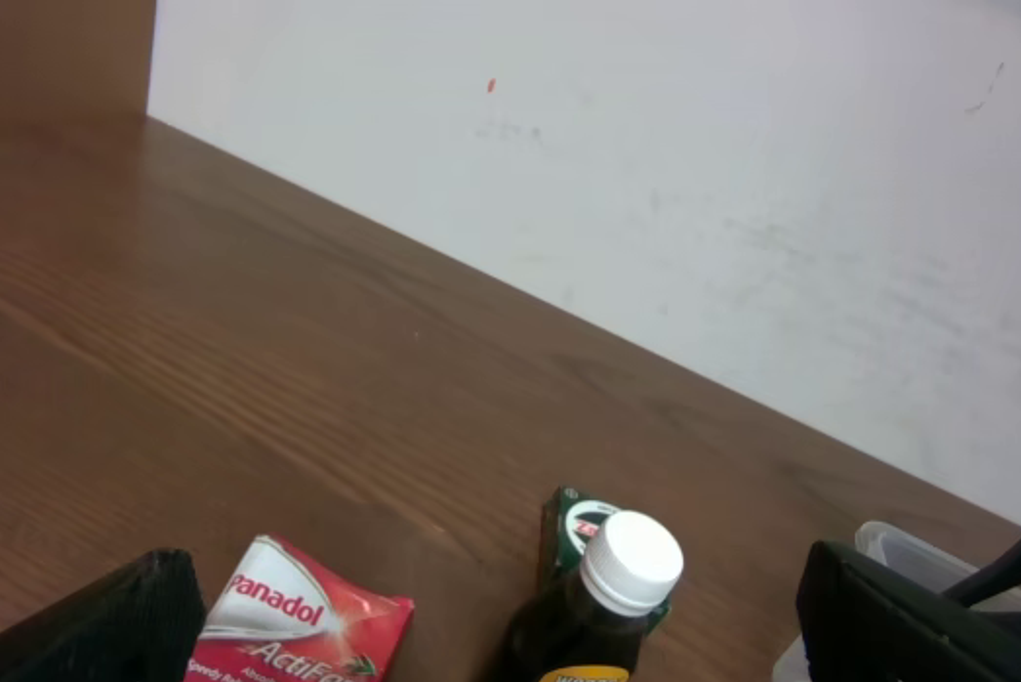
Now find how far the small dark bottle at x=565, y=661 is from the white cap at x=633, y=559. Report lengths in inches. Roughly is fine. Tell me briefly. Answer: 2 inches
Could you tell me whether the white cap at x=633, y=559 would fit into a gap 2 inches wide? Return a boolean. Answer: True
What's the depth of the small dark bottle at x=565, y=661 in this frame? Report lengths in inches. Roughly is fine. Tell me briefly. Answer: Roughly 9 inches from the viewpoint.
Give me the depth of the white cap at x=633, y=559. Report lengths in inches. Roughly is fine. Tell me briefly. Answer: 8 inches, roughly.
